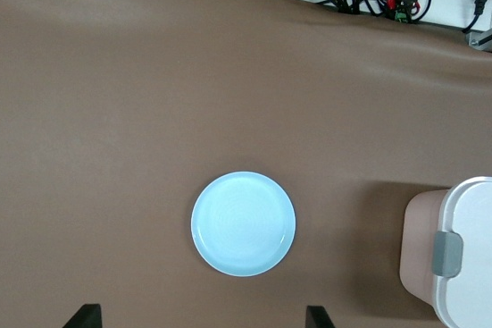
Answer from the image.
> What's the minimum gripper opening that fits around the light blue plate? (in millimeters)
186
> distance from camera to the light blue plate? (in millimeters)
625
